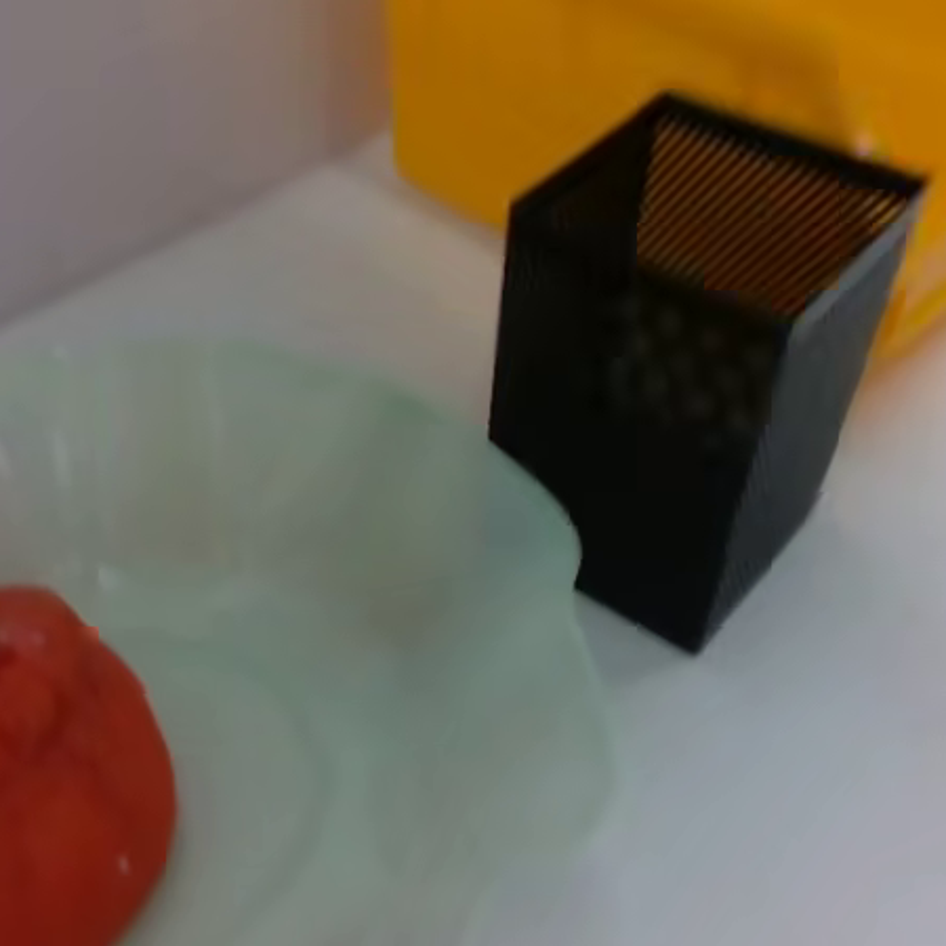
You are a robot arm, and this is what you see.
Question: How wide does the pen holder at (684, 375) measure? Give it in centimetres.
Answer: 9.4 centimetres

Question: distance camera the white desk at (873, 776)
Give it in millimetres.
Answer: 308 millimetres

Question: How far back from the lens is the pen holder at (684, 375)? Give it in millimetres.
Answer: 292 millimetres

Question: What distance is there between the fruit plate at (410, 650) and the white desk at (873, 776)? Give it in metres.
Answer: 0.114 metres

